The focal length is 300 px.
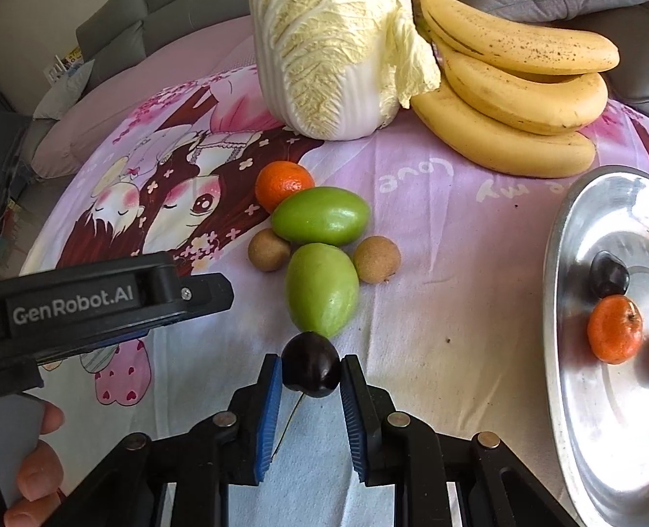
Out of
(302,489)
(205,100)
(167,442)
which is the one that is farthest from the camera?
(205,100)

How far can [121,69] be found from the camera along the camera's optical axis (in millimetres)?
1004

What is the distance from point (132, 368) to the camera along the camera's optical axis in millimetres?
175

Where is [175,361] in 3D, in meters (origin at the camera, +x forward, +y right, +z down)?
(0.170, -0.097, 0.063)

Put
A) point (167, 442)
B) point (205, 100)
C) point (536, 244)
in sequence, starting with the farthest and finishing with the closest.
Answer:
point (205, 100), point (536, 244), point (167, 442)

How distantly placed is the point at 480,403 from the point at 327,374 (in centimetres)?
7.9

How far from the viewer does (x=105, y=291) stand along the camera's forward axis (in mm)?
63

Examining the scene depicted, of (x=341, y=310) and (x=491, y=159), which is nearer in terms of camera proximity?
(x=341, y=310)

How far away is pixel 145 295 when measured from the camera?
72mm

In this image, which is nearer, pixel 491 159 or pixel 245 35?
pixel 491 159

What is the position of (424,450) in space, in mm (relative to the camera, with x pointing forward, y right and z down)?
(63, 27, 47)

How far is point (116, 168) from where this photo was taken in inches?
12.07

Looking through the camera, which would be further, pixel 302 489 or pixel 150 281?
pixel 302 489

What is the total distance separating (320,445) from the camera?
0.13 meters

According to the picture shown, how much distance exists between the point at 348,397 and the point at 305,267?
0.07m

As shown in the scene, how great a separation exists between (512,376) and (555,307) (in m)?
0.04

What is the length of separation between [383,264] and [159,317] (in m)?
0.11

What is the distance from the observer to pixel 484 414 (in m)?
0.12

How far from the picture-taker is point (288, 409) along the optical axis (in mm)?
141

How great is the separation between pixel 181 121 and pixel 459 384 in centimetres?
40.1

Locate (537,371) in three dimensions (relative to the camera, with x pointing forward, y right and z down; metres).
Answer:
(0.118, 0.111, 0.053)

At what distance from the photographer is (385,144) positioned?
8.43 inches

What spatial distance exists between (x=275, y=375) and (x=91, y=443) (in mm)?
198
